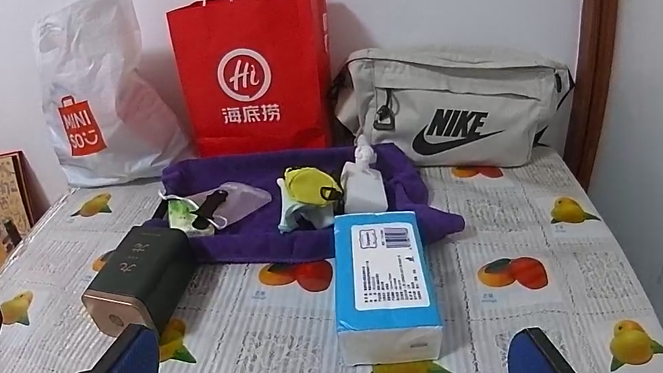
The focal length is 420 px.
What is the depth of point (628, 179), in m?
0.601
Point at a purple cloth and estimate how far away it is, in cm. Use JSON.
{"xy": [252, 239], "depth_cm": 46.8}
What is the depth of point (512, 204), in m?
0.551
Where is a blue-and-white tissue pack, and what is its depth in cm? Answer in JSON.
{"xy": [384, 288], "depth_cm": 36.2}
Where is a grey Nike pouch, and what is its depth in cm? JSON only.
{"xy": [447, 105], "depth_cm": 59.1}
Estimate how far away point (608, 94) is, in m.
0.636
